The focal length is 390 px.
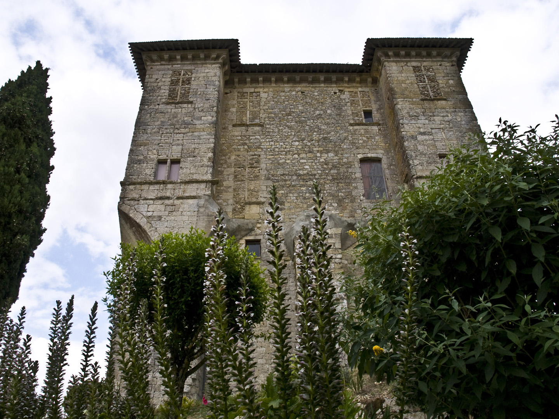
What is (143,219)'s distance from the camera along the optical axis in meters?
10.3

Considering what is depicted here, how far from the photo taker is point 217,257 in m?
2.41

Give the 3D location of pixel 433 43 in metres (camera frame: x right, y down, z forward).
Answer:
(5.41, -5.84, 13.81)

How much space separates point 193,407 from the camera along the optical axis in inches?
301

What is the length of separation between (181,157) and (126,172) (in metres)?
1.58

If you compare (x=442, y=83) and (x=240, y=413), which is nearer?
(x=240, y=413)

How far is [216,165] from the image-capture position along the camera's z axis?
12328 millimetres

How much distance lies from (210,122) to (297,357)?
10888 millimetres

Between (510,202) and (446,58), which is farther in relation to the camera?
(446,58)

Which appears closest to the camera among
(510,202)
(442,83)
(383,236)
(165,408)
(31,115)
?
(510,202)

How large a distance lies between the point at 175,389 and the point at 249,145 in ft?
36.5

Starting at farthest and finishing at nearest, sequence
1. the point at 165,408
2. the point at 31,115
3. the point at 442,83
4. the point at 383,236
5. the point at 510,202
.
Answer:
the point at 442,83, the point at 31,115, the point at 165,408, the point at 383,236, the point at 510,202

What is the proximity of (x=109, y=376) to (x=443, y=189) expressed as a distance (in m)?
3.19

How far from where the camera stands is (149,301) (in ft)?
20.2

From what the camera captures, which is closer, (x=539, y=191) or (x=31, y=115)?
(x=539, y=191)

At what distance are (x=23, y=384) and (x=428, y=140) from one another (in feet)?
37.9

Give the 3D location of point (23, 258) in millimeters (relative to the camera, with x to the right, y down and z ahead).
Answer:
(-6213, 1182, 9531)

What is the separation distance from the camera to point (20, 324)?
331 cm

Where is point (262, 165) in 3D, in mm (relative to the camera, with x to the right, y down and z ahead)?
(-541, -1399, 12578)

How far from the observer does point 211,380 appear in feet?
7.59

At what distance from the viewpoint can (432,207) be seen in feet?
11.8

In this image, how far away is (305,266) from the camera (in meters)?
2.23

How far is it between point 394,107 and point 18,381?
12.2 m
